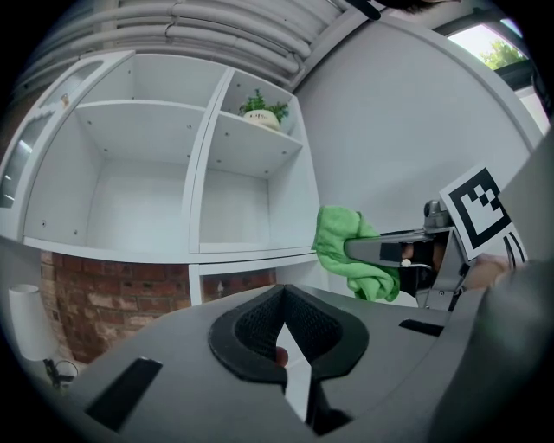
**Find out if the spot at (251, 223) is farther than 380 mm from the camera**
Yes

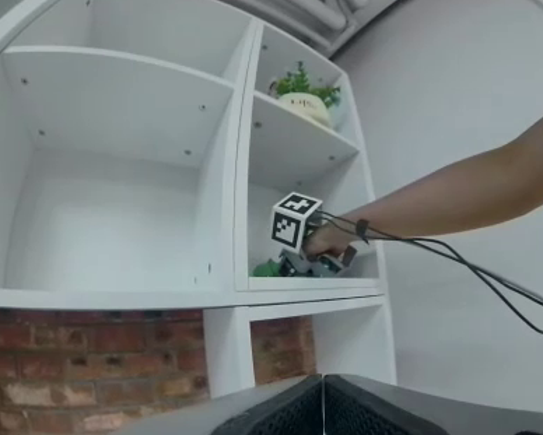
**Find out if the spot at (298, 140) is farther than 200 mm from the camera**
Yes

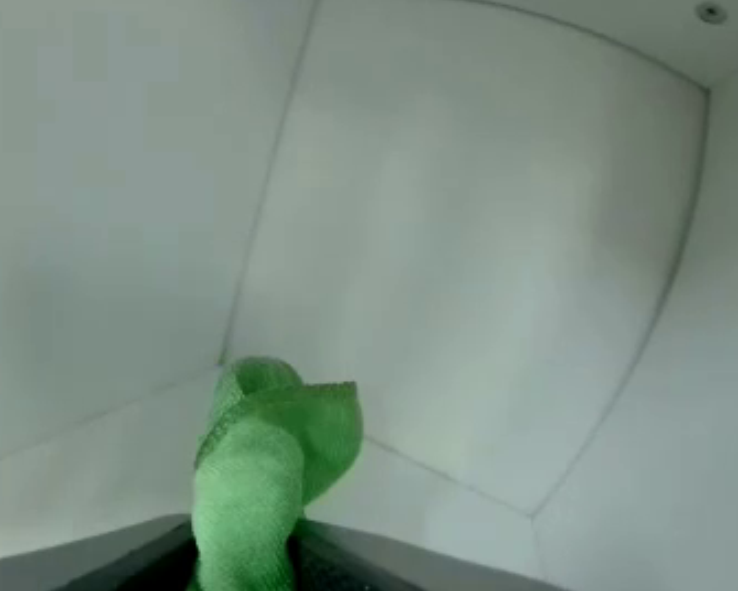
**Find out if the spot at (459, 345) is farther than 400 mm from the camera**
No

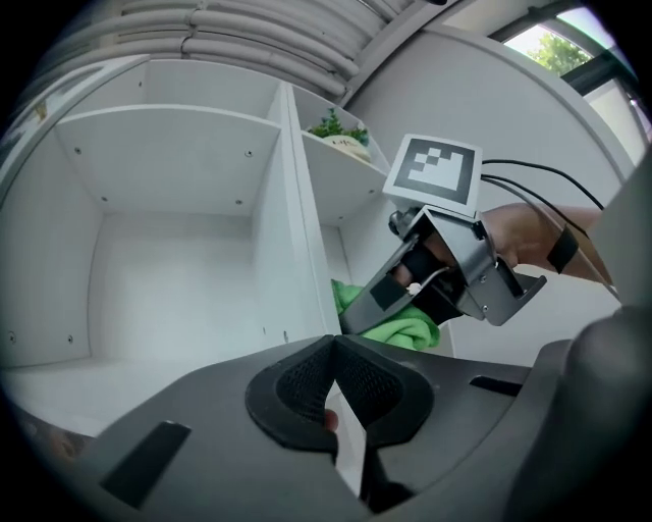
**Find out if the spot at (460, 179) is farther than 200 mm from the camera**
No

